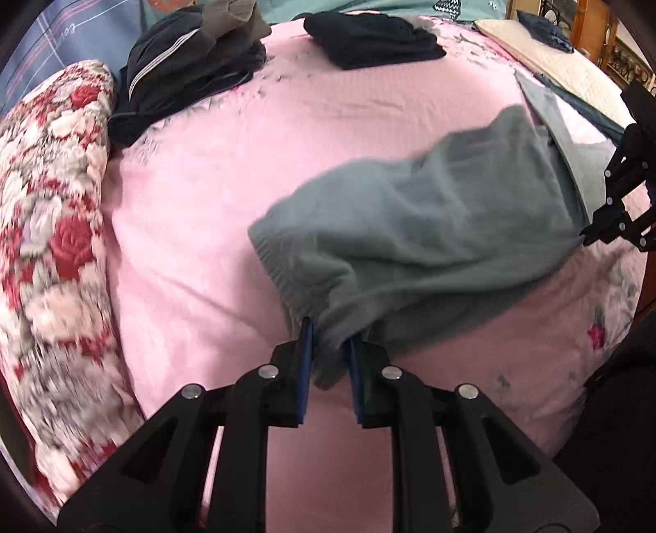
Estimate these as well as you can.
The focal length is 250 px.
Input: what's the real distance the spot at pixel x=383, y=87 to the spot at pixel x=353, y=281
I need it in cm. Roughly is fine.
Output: about 29 cm
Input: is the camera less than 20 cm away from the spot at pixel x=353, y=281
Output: yes
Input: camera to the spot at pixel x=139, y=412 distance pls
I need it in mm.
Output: about 140 mm
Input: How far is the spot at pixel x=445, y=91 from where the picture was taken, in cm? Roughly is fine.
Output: about 27 cm
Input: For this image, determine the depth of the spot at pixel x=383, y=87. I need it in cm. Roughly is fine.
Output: about 28 cm
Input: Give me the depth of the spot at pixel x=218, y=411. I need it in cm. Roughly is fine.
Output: about 6 cm
